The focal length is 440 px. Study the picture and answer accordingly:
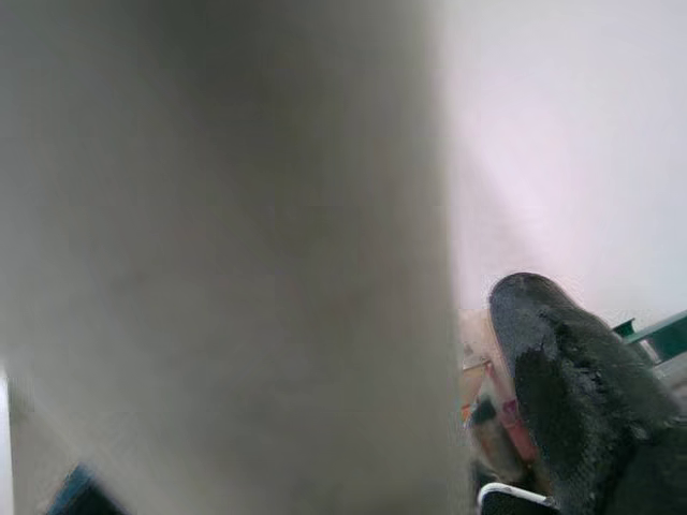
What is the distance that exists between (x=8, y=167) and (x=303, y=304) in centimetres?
7.6

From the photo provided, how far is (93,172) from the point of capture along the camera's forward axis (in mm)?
94

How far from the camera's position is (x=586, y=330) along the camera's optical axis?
0.070 meters

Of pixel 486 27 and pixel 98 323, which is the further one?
pixel 486 27

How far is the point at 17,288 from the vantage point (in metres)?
0.104

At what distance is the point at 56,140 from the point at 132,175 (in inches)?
0.88

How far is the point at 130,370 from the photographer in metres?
0.084

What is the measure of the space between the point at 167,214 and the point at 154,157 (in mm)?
14

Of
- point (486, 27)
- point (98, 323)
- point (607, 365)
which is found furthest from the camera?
point (486, 27)

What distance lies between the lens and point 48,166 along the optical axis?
0.319 ft

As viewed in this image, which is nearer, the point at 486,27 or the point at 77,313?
the point at 77,313

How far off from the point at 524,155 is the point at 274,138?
0.828 meters

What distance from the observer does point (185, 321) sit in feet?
0.289

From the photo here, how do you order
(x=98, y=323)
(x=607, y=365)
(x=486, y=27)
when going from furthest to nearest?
1. (x=486, y=27)
2. (x=98, y=323)
3. (x=607, y=365)

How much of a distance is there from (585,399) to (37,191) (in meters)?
0.117

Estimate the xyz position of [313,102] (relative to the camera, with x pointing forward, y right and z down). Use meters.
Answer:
(0.126, -0.009, -0.044)

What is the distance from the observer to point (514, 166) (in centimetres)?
83.1

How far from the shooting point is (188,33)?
10.0cm

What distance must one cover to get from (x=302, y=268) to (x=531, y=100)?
0.862m

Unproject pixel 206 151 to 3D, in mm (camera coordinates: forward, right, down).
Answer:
(92, -29, -21)

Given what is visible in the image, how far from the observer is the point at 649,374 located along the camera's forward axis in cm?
6.5

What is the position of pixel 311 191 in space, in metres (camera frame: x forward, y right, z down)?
(0.098, -0.008, -0.014)

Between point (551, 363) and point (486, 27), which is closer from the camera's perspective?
point (551, 363)
